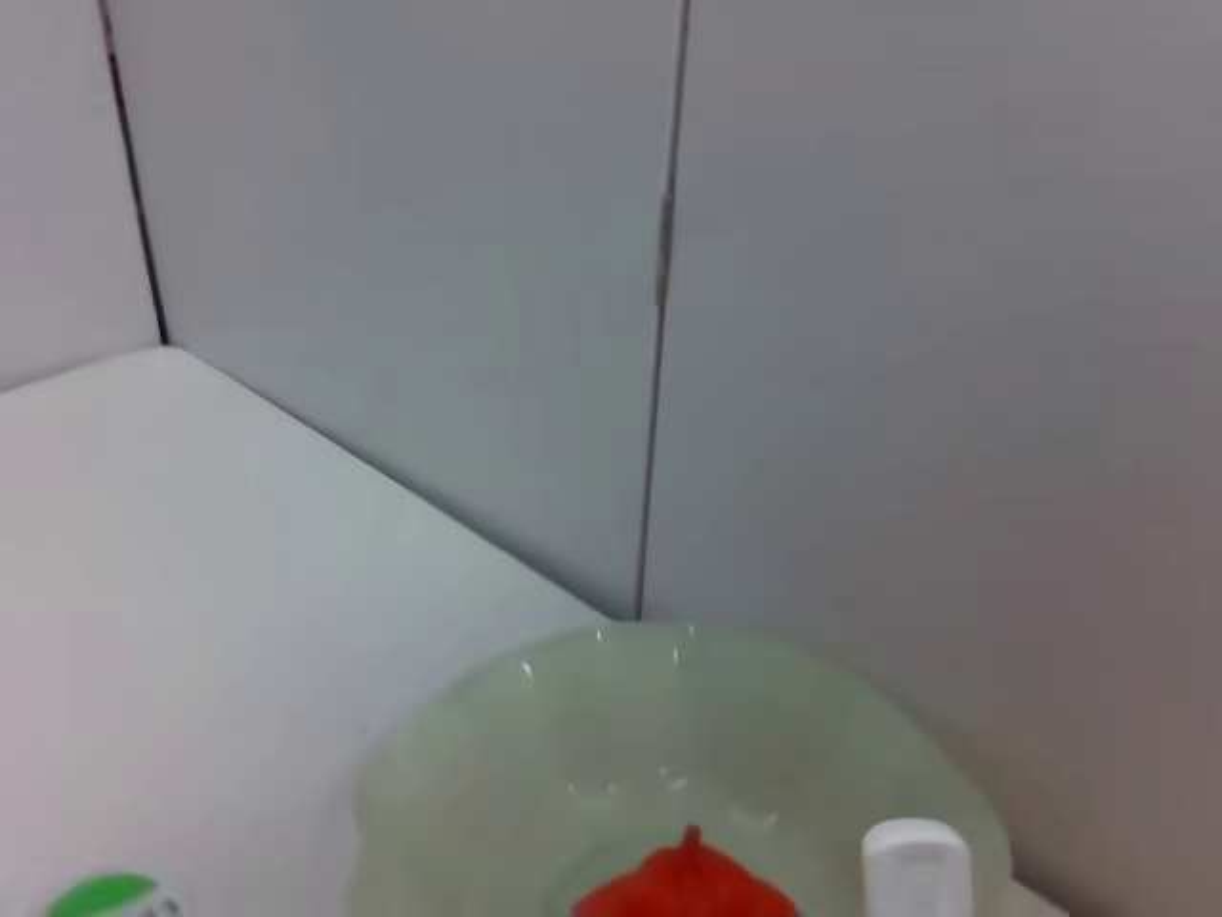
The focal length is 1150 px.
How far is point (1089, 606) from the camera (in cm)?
38.3
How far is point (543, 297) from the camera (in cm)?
50.6
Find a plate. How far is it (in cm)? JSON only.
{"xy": [573, 726], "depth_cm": 45.3}
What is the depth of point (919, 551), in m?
0.421
